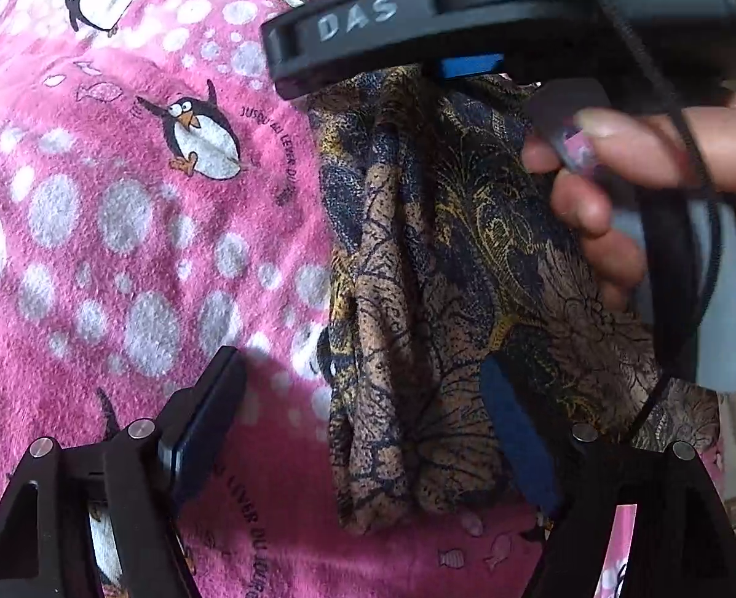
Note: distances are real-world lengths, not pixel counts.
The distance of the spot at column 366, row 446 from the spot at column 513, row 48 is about 11.8 cm.
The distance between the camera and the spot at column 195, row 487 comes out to 7.2 cm.
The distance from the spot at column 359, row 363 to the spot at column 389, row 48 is 9.2 cm.
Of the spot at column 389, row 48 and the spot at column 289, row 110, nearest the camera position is the spot at column 389, row 48.
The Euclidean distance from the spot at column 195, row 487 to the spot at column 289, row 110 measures 15.2 cm.
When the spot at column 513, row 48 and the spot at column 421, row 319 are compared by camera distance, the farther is the spot at column 421, row 319.
